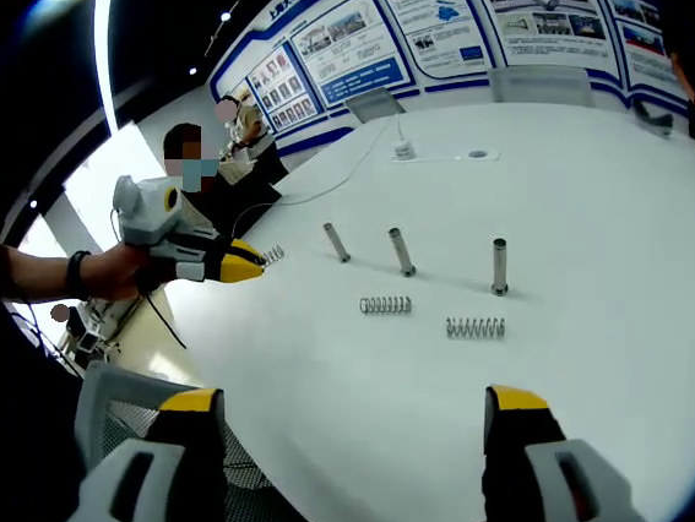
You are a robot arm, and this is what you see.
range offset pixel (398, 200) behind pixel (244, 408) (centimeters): 19.2
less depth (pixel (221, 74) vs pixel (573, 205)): pixel (573, 205)
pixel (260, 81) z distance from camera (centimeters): 282.9
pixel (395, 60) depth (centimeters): 177.2
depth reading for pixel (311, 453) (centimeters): 16.9
